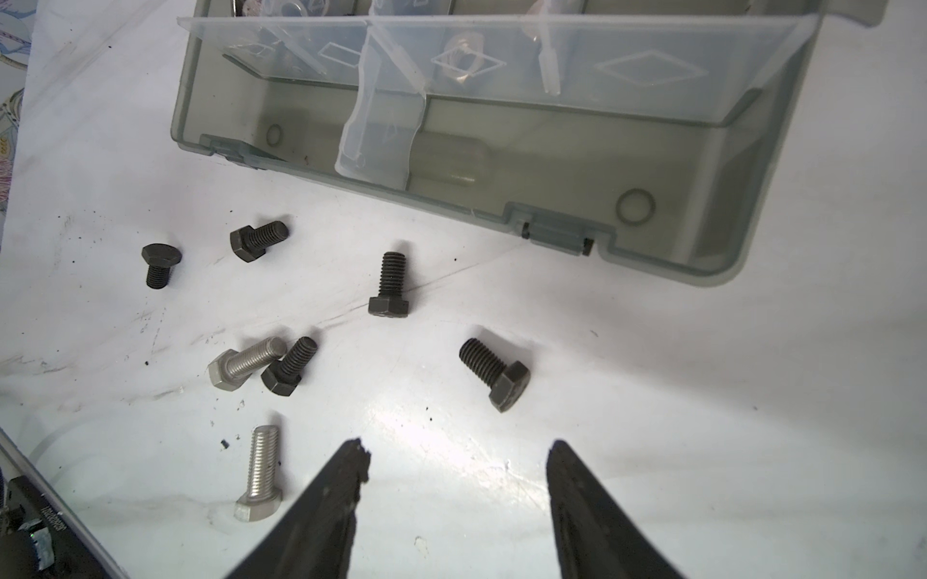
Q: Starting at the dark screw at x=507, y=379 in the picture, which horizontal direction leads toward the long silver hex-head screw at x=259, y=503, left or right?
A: left
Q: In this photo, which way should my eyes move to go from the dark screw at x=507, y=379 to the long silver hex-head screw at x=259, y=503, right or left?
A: left
